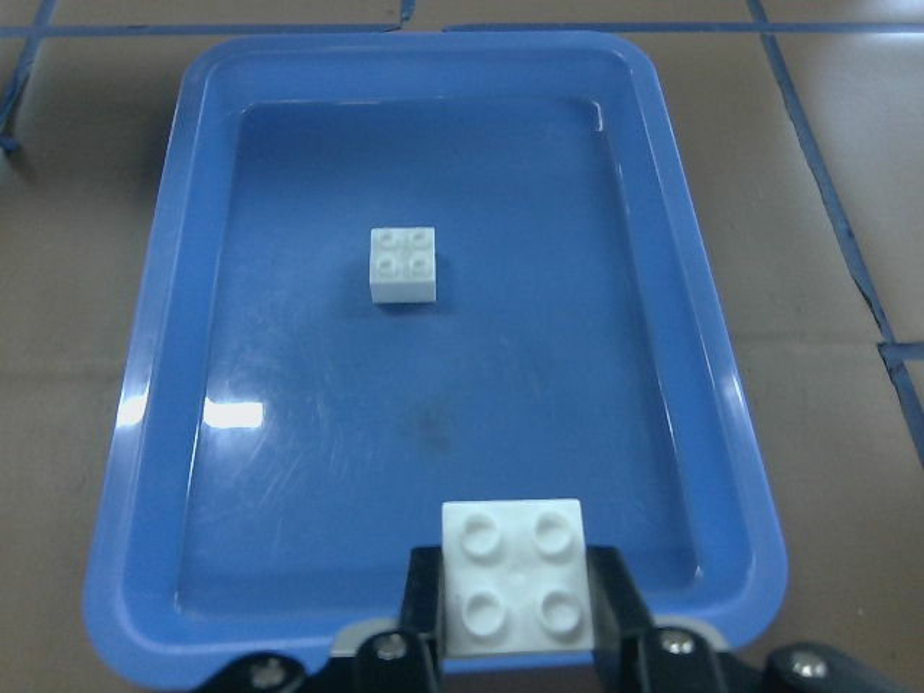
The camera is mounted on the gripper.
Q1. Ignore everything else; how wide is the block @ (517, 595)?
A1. I'd put it at 3.1 cm.

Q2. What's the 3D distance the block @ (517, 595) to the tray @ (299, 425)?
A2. Best guess: 18.7 cm.

